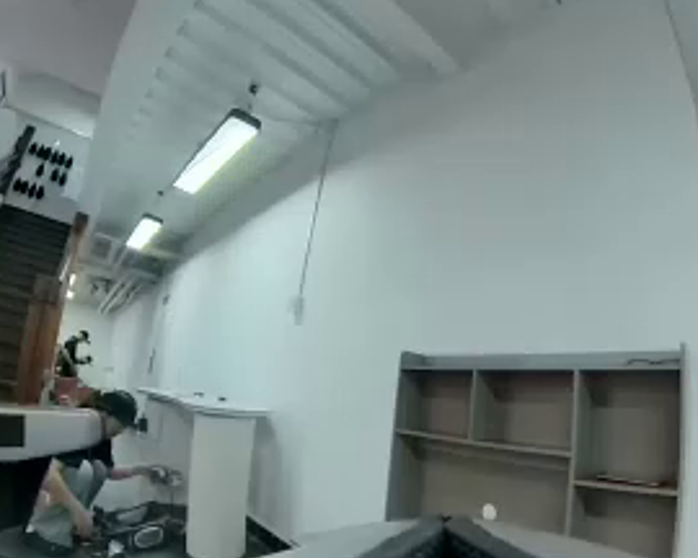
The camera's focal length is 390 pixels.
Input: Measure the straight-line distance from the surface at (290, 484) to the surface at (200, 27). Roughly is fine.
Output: 255 centimeters
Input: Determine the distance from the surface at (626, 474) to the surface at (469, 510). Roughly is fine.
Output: 52 centimeters
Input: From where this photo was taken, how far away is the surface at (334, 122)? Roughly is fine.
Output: 269 centimeters
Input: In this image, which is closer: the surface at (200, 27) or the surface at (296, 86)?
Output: The surface at (200, 27)
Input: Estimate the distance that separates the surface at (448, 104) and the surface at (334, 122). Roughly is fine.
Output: 110 centimeters
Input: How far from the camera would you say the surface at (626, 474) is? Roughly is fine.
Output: 72 centimeters
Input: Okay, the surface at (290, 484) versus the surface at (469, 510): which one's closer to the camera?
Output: The surface at (469, 510)
